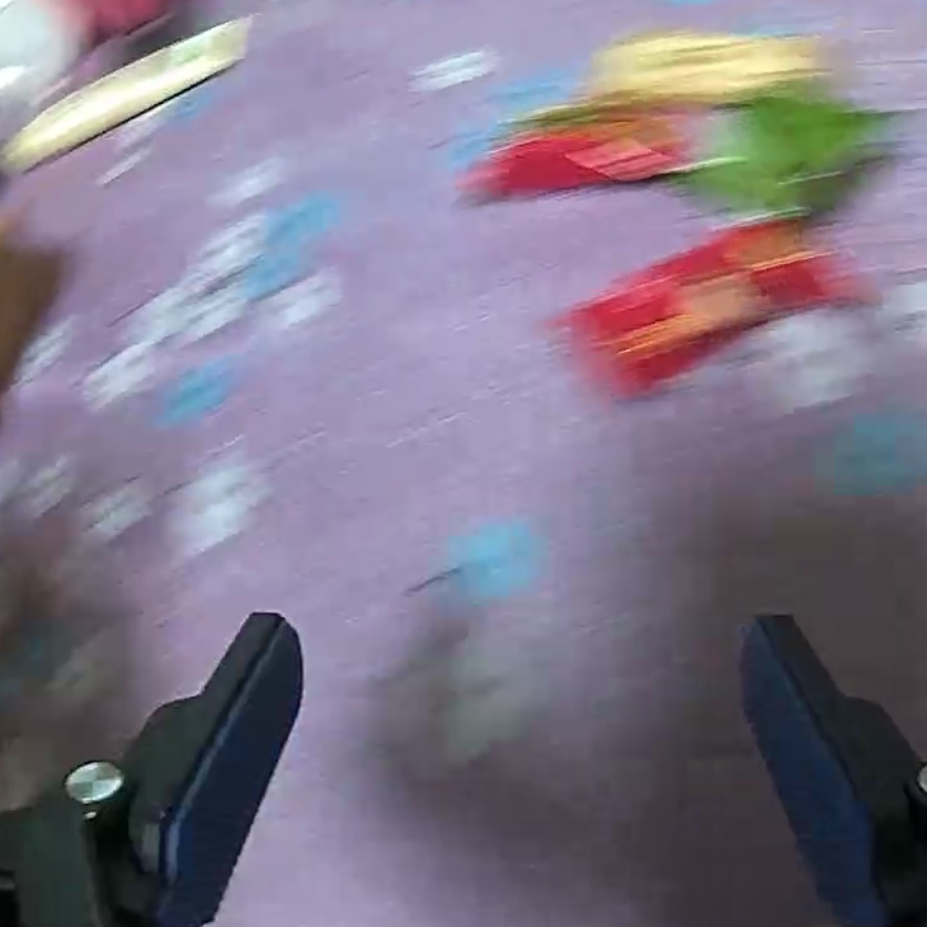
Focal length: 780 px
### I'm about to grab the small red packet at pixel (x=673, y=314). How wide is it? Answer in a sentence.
To grasp the small red packet at pixel (x=673, y=314), the gripper must open about 24 mm.

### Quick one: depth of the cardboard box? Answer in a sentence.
The cardboard box lies at roughly 262 mm from the camera.

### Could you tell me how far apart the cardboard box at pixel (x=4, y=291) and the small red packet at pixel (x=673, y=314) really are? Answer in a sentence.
Going straight from the cardboard box at pixel (x=4, y=291) to the small red packet at pixel (x=673, y=314) covers 258 mm.

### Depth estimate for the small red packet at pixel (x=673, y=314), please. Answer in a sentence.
Seen from the camera, the small red packet at pixel (x=673, y=314) lies at a depth of 180 mm.

